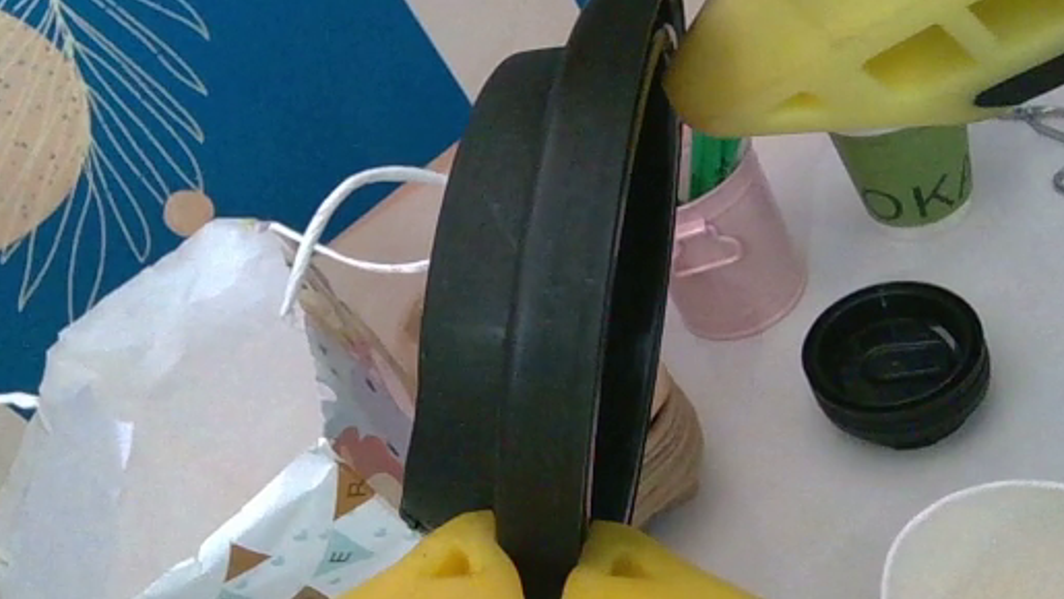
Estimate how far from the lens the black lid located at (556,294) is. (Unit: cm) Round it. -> 7 cm.
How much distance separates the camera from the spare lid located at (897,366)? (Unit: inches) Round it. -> 17 in from the camera.
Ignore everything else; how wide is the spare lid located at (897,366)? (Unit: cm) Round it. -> Approximately 9 cm.
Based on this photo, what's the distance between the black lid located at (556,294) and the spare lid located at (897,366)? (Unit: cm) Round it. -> About 41 cm apart.
